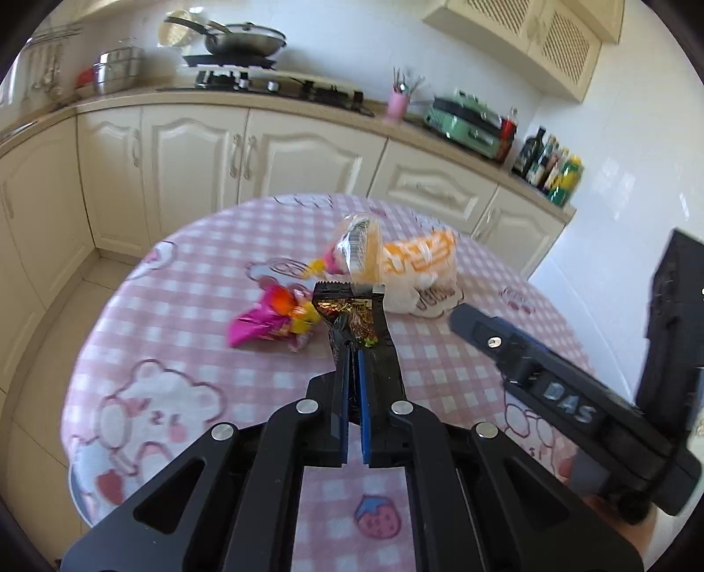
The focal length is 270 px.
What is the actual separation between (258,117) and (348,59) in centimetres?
66.4

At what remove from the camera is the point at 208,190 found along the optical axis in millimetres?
781

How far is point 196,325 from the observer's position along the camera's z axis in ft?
0.56

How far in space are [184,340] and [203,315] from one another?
0.03 meters

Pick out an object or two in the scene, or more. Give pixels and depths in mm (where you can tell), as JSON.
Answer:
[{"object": "round table", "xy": [185, 308], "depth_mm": 178}, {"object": "clear yellow wrapper", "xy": [359, 247]}]

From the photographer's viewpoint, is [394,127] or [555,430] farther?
[394,127]

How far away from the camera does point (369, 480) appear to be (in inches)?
5.15

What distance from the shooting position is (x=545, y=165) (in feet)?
2.78

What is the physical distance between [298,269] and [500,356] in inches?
7.36

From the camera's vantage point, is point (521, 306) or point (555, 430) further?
point (521, 306)

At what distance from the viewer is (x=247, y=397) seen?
149 millimetres

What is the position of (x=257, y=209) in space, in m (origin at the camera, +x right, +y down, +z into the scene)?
(-0.111, -0.092, 0.300)

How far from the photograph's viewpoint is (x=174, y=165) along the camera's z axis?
0.70m

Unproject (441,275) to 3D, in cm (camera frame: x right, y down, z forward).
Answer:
(9.0, -1.1, 26.2)

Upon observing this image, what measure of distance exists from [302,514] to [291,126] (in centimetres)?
81.2

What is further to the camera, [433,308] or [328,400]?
[433,308]

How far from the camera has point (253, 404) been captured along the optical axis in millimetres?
147

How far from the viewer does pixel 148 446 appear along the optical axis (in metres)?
0.10
